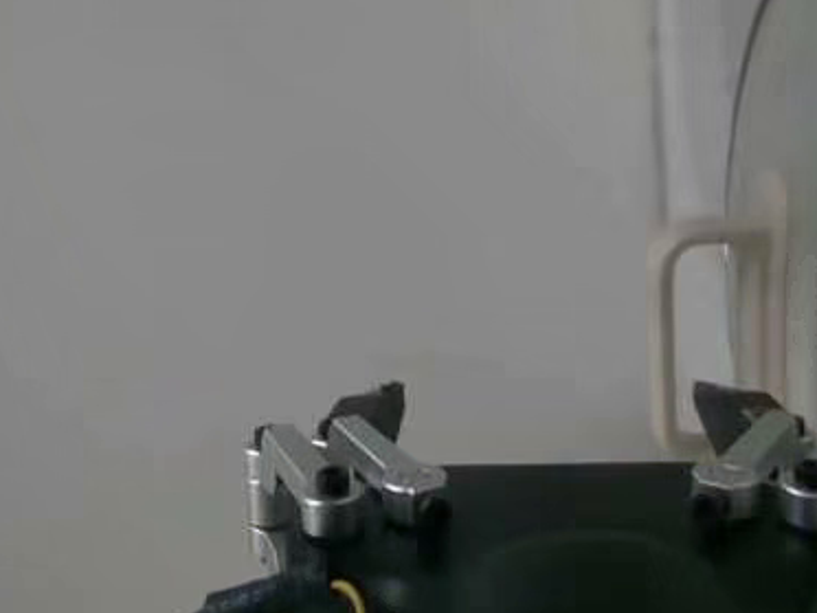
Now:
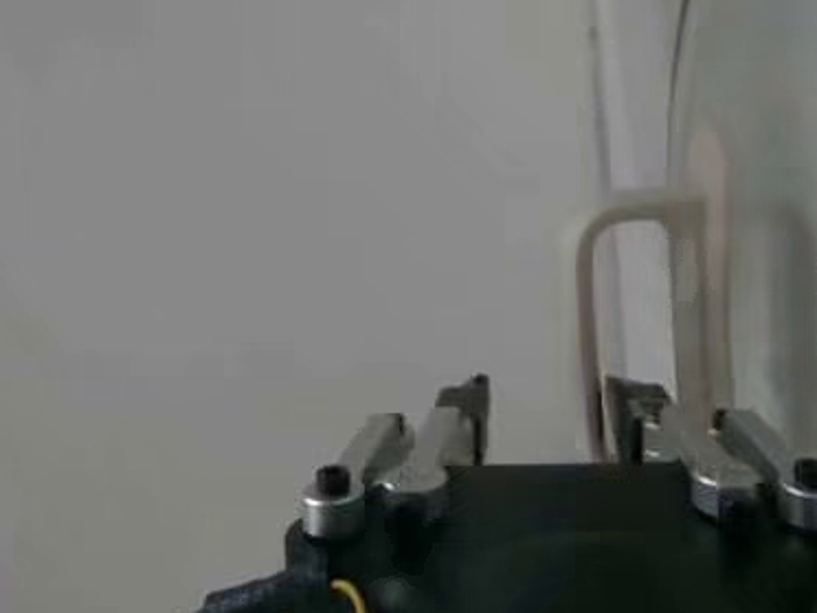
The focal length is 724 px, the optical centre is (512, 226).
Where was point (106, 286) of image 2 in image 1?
[200, 261]
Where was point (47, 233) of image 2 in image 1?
[149, 212]
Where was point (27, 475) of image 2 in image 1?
[128, 427]
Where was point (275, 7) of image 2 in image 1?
[358, 9]
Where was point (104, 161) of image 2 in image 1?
[200, 148]
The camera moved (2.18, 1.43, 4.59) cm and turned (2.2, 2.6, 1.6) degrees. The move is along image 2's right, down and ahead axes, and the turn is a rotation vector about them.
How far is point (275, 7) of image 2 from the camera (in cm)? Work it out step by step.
In image 1: (358, 9)
Lens distortion: small
Corrected for the turn = (358, 9) rotated by (-2.2, -2.6, -1.6) degrees = (319, 42)
Shift in x = 319 − 275 = 44 px
Pixels from centre = 319 − 512 = -193 px
Depth = (focal length × move right − pixels from centre × move ahead) / shift = (724 × 2.18 − (-193) × 4.59) / 44 = (1578.32 − (-885.87)) / 44 = 2464.19 / 44 = 56.0 cm
